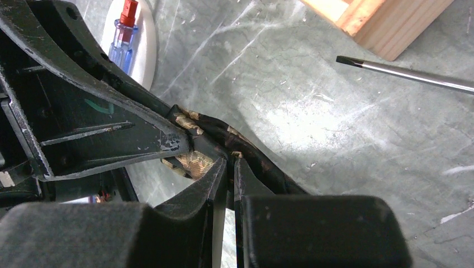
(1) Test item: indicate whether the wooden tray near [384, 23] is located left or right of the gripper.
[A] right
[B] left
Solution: [A]
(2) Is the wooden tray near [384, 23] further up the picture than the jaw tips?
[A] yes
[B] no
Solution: [A]
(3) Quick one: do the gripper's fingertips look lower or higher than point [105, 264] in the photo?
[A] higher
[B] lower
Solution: [A]
